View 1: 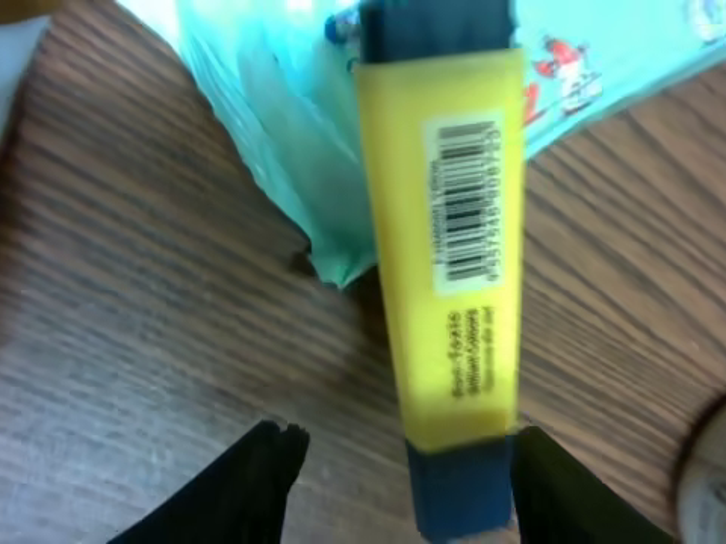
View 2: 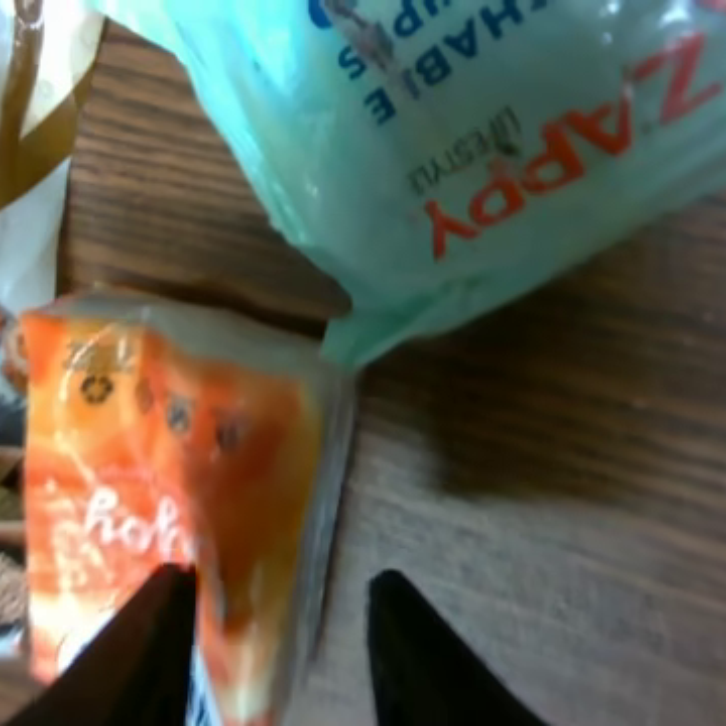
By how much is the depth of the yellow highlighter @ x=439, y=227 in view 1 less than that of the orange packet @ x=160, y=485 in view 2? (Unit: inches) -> 1 in
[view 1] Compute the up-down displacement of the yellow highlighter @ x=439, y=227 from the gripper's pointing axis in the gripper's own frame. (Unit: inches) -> up by 2 in
